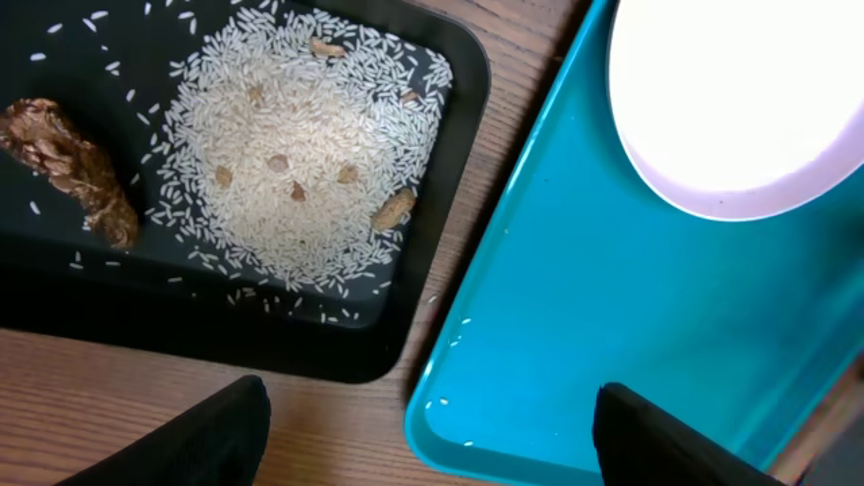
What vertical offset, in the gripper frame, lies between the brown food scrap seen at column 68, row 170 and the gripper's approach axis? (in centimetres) up: 1.7 cm
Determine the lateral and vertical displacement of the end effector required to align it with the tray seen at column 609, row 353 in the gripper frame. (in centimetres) right: 12.2 cm; down: 12.9 cm
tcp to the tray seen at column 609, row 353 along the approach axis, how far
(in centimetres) 16.8 cm
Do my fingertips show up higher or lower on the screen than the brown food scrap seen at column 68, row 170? lower
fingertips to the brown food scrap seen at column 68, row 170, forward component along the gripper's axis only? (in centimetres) 11.5 cm
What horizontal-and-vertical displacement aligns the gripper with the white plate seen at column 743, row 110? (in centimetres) right: 17.9 cm; up: 3.2 cm
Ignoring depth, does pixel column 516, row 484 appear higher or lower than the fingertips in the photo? lower
